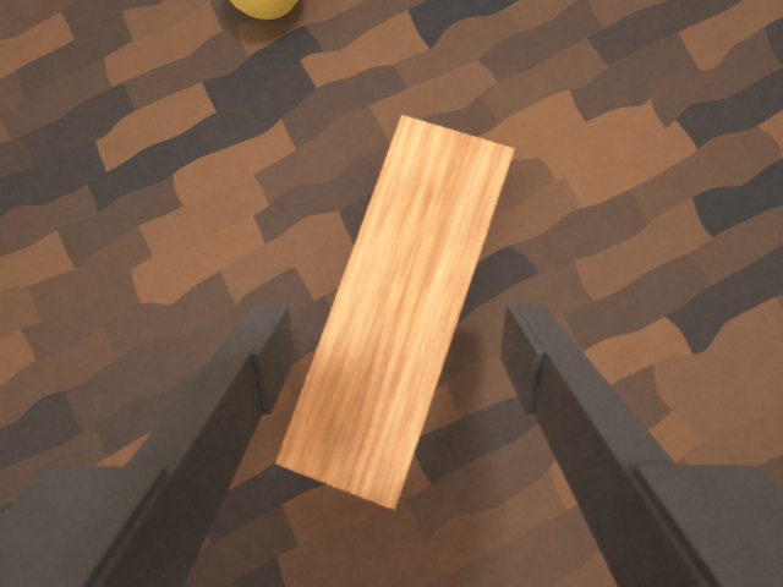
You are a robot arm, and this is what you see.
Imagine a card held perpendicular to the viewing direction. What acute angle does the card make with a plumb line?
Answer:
83°
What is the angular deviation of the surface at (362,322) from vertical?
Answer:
90°
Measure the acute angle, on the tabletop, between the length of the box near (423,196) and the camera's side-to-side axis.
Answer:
71°
